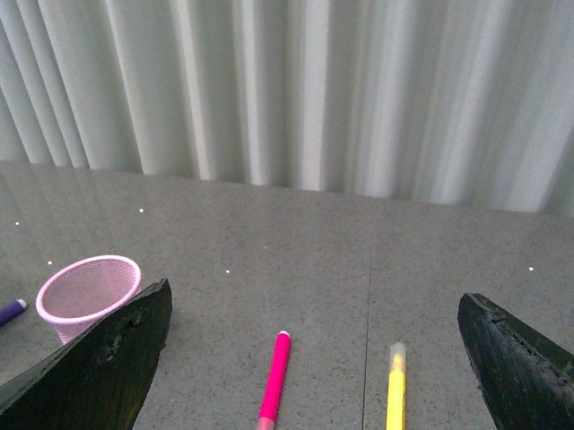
**Question:** Tell me: pixel (121, 321) or pixel (122, 165), which is nearer the camera? Tell me briefly.
**Answer:** Pixel (121, 321) is closer to the camera.

**Question:** what depth is the pink pen at (275, 374) at
Tell me briefly.
**Answer:** Approximately 13.4in.

**Question:** Checking: how far is pixel (60, 150) from my camera right now? Tell me briefly.
**Answer:** Approximately 31.5in.

**Question:** How much further from the lens than the cup at (86, 290) is the pale curtain at (296, 90)? Tell me briefly.
**Answer:** It's 10.9in farther away.

